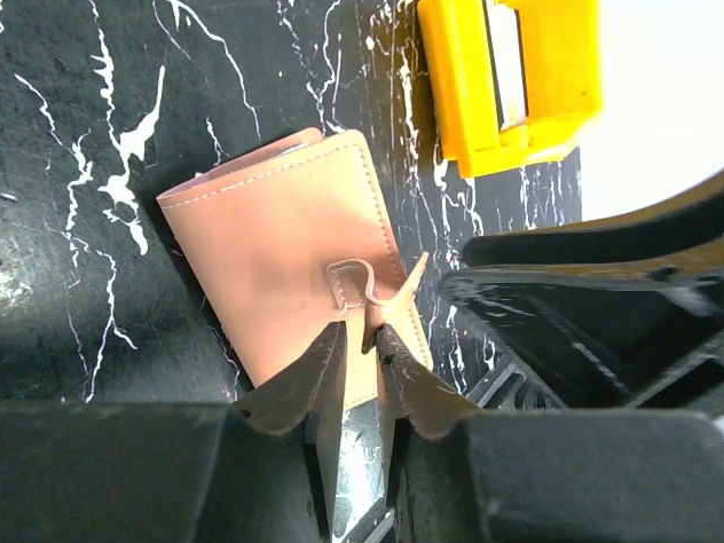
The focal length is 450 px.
Q1. How far into the scene is pixel (363,503), counting from the camera? Tell me briefly.
A1. 253 mm.

Q2. Tell me the depth offset from pixel (95,299) to pixel (438,207). Tell me briefly.
A2. by 174 mm

Q3. Need depth of pixel (500,36) from the camera. Tell me briefly.
A3. Depth: 326 mm.

